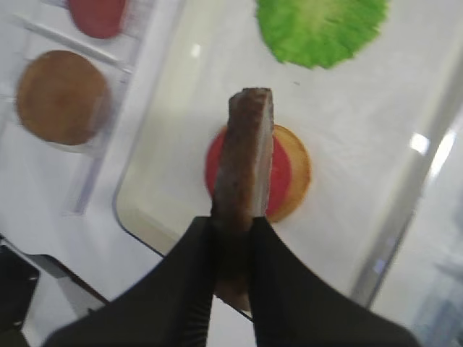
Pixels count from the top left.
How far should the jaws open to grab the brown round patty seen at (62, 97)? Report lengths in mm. 95mm
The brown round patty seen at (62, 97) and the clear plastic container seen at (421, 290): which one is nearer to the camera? the clear plastic container
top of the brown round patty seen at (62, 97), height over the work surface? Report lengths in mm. 99mm
